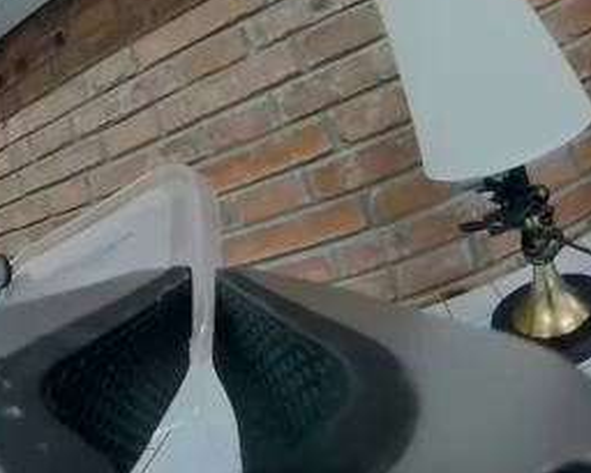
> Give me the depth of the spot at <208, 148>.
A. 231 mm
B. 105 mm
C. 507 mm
C. 507 mm
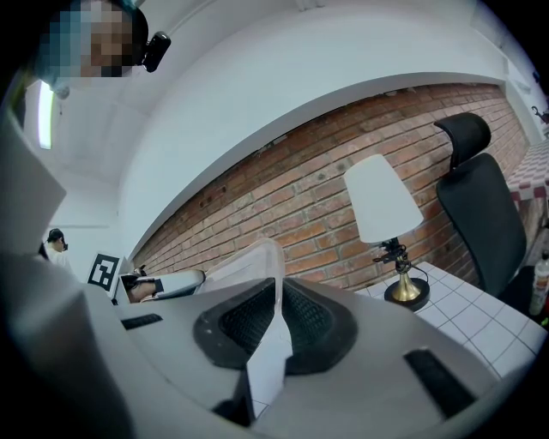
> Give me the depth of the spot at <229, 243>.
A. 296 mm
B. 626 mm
B. 626 mm
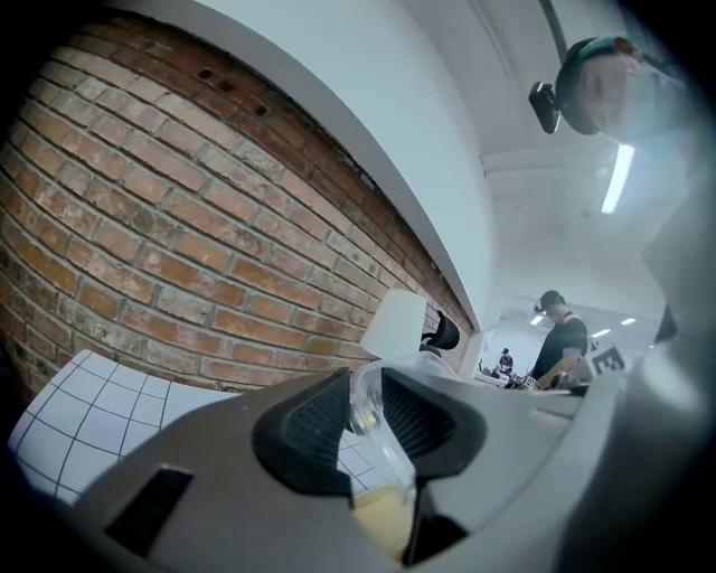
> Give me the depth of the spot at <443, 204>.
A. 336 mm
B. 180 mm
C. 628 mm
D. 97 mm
C. 628 mm
